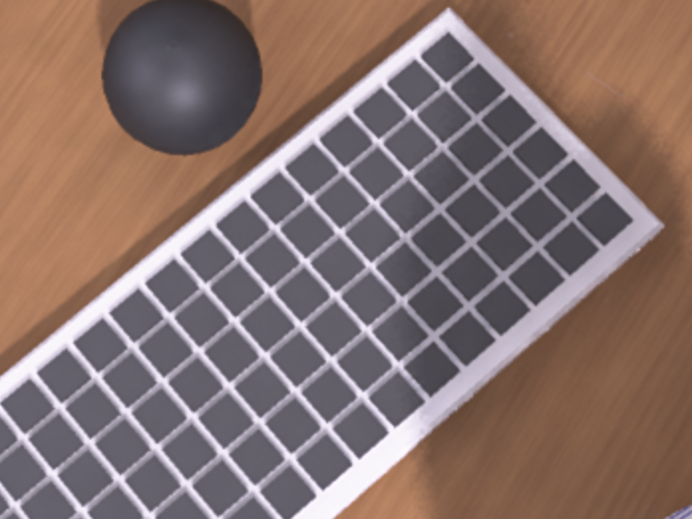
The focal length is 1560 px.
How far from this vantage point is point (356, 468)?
2.038 ft

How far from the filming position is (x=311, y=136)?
0.66 meters

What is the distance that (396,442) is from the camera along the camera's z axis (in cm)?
62.4

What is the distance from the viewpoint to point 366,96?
66.2 cm

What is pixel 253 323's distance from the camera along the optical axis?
2.075 feet

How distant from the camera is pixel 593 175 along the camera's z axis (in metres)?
0.65
